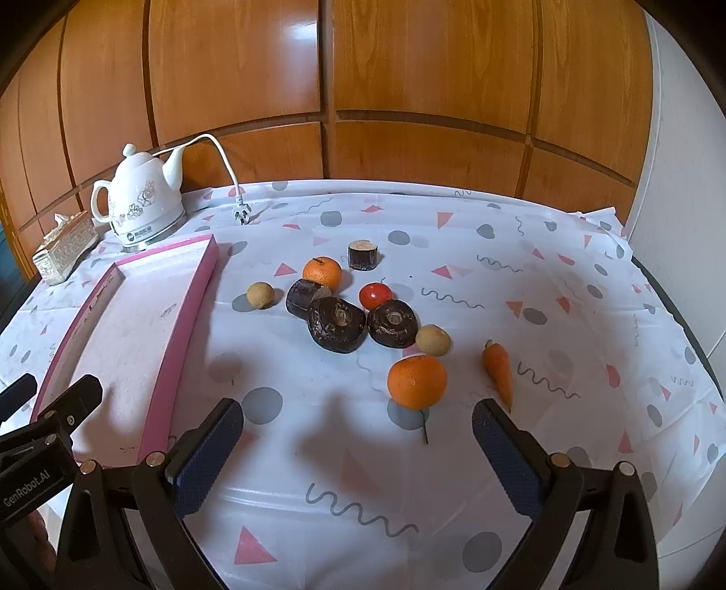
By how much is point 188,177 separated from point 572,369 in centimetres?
71.3

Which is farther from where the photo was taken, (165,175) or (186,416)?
(165,175)

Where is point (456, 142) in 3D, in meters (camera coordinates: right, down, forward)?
(0.181, -0.318, 0.415)

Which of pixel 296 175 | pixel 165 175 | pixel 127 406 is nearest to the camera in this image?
pixel 127 406

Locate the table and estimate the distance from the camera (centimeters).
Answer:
[522,282], 31.0 centimeters

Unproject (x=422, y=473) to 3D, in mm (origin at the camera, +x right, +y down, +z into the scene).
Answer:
(41, 98, 153)

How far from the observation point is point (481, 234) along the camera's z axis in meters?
0.378

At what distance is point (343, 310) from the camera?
0.749 feet

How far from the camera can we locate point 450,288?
0.296 metres

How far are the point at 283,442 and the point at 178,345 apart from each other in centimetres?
12.0

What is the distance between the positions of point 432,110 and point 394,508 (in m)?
0.542

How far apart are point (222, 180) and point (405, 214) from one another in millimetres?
380

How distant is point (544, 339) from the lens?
0.781ft

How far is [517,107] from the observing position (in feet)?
1.127

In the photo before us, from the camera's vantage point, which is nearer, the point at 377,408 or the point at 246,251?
the point at 377,408

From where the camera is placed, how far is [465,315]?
0.265 metres

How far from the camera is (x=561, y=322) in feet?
0.841

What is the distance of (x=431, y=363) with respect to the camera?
178 mm

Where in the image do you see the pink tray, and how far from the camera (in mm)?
[182, 327], 209 mm
